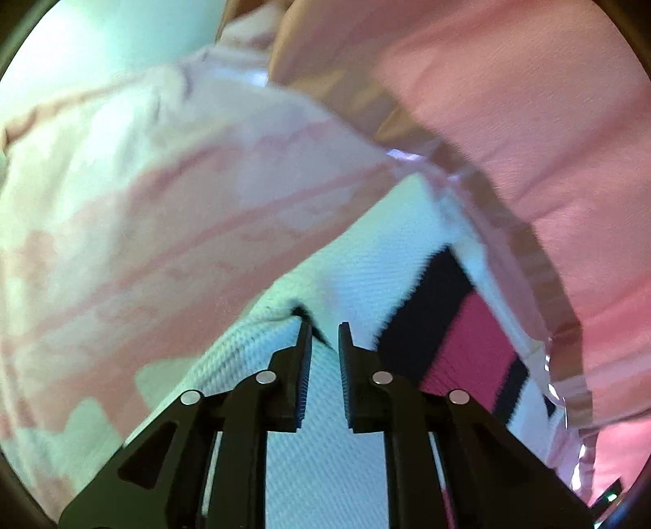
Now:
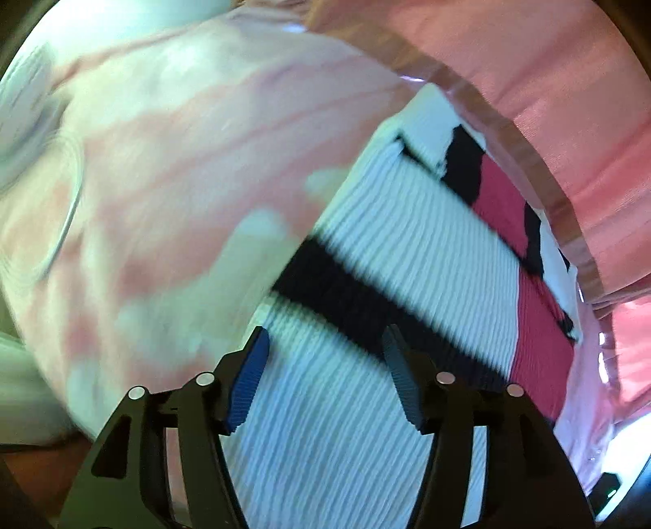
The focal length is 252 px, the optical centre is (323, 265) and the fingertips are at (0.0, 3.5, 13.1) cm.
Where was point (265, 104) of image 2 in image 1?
[132, 234]
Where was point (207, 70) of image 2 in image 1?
[109, 160]
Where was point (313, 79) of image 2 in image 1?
[231, 175]
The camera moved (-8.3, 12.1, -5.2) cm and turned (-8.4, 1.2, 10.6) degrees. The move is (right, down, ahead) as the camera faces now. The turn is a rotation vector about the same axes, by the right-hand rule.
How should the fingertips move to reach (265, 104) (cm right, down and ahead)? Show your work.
Same point in image 1: (132, 234)
Lens distortion: too large to triangulate
Depth by eye ≈ 17.5 cm
Right of the camera ≈ -4.8 cm
Down from the camera ≈ -13.4 cm
From the fingertips = (right, down, depth) - fingertips = (-4.8, -13.4, 17.5) - (0.0, 3.5, 13.1) = (-4.8, -16.9, 4.4) cm
If I closed now, would that point be between the fingertips? no
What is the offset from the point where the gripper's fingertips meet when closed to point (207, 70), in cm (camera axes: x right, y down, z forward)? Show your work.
Same point in image 1: (109, 160)
Lens distortion: too large to triangulate
Depth by eye ≈ 16.7 cm
Right of the camera ≈ -11.0 cm
Down from the camera ≈ -18.6 cm
From the fingertips = (right, down, depth) - fingertips = (-11.0, -18.6, 16.7) - (0.0, 3.5, 13.1) = (-11.0, -22.1, 3.6) cm
If I closed now, would that point be between the fingertips? no
